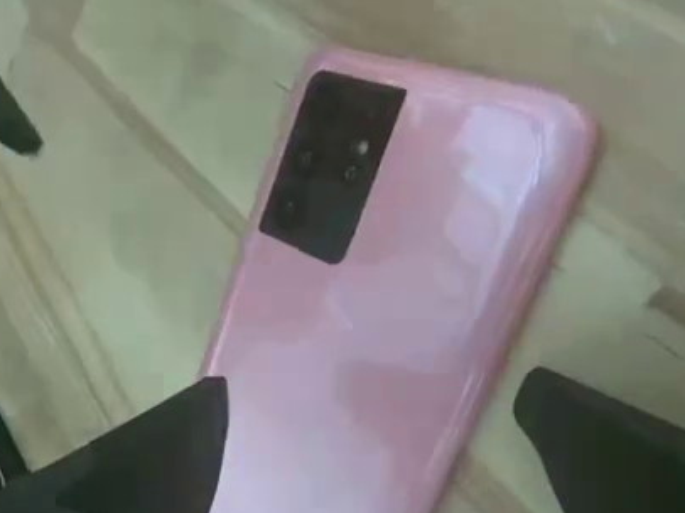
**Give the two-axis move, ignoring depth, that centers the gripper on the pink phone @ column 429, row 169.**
The alignment correction needed for the pink phone in the gripper's frame is 0.010 meters to the right and 0.042 meters up.

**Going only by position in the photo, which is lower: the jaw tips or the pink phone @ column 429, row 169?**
The jaw tips are lower in the photo.

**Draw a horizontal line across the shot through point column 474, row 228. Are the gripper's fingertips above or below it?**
In the shot, the gripper's fingertips are below point column 474, row 228.

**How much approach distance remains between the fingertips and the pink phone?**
The pink phone lies ahead of the gripper tips, along the gripper axis, by 0.016 meters.

